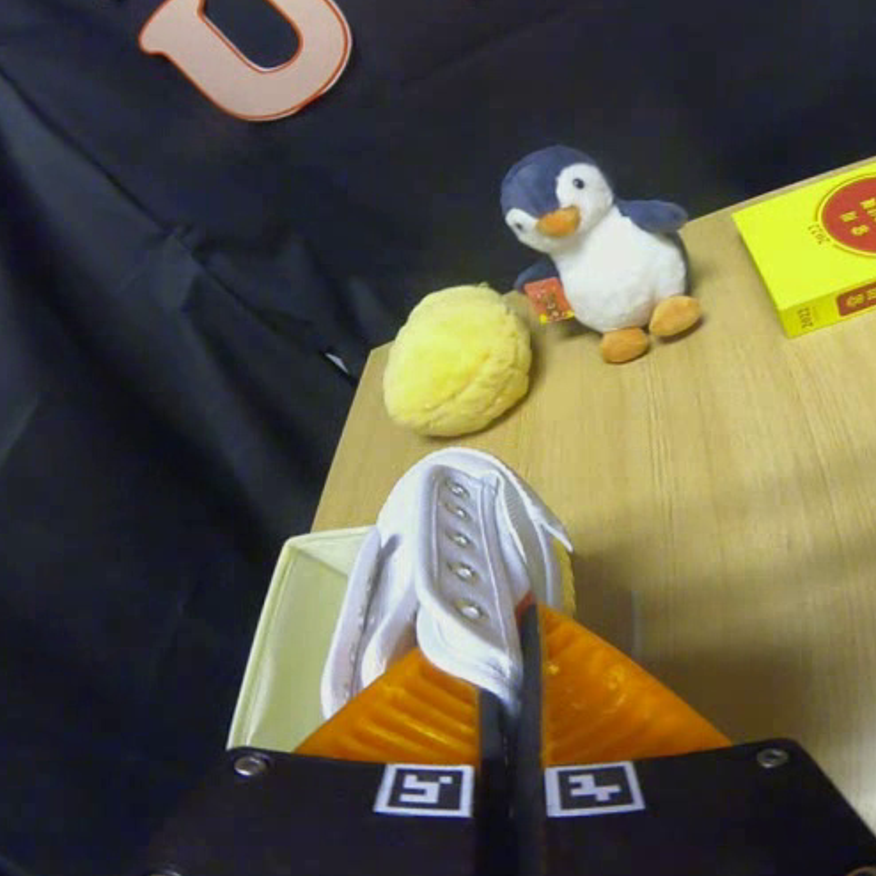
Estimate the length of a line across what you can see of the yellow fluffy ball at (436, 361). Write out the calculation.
Actual size: about 15.2 cm
Edges: (382, 361), (534, 361)
Size in pixels = 534 - 382 = 152 px
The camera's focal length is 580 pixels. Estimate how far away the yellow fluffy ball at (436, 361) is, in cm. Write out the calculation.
Distance from the camera = focal length * actual size / size in pixels = 580 * 15.2 / 152 = 58.0 cm
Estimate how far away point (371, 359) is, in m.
0.868
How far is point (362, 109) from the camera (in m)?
0.707
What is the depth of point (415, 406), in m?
0.562
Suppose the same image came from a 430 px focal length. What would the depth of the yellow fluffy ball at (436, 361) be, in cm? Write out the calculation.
Distance from the camera = focal length * actual size / size in pixels = 430 * 15.2 / 152 = 43.0 cm
